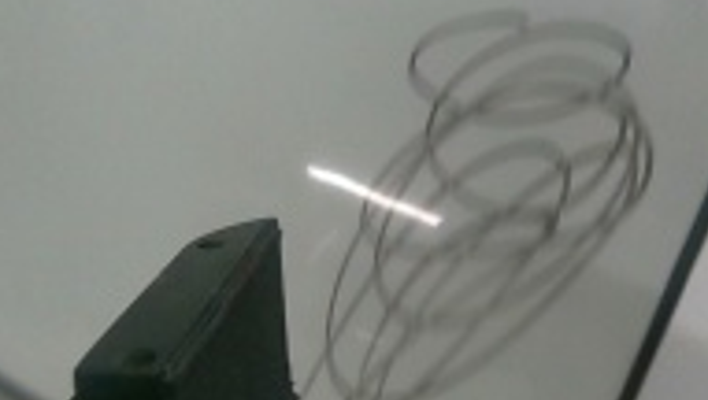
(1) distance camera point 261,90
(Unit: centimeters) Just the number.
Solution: 20.8
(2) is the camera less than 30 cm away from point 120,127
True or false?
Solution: True.
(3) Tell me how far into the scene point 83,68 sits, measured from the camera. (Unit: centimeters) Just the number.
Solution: 23.4
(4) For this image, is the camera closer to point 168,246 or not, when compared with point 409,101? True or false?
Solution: False.
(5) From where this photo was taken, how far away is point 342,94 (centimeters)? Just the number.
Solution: 19.7
